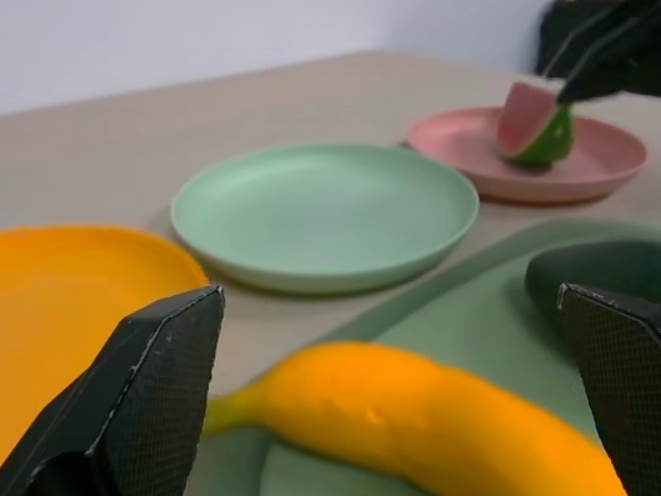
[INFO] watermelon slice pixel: (534, 126)
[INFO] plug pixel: not in the image
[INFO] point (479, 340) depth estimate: 0.223 m
